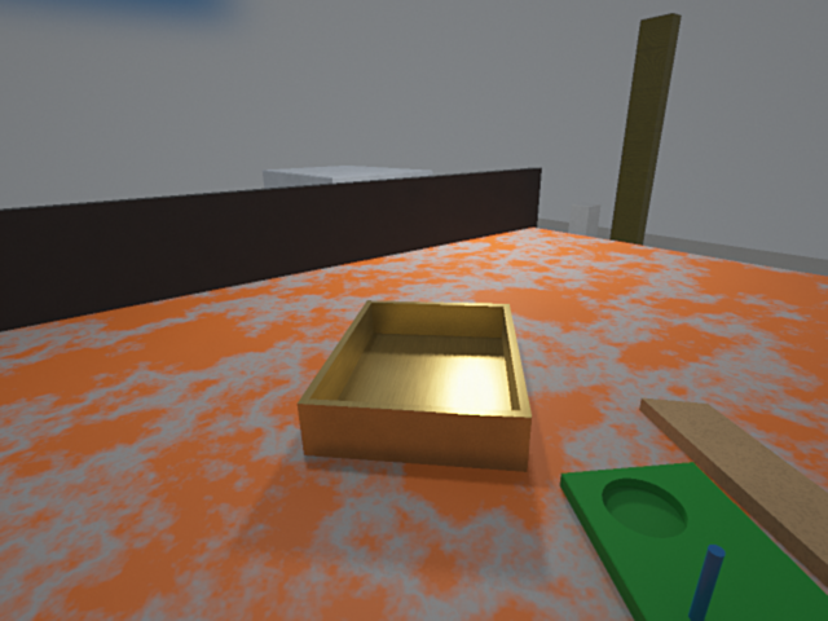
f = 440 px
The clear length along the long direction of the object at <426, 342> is 16.4 centimetres.
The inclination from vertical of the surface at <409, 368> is 90°.
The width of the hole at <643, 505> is 3.7 centimetres.
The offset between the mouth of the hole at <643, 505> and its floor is 0.6 centimetres.
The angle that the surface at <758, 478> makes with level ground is 11°.
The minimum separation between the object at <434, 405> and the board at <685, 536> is 1.8 centimetres.
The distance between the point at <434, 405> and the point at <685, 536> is 15.5 centimetres.
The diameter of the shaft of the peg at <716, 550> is 0.5 centimetres.
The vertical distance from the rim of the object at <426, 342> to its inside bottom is 3.1 centimetres.
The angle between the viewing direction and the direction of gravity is 69°.
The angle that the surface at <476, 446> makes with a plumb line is 0°.
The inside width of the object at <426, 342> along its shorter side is 12.0 centimetres.
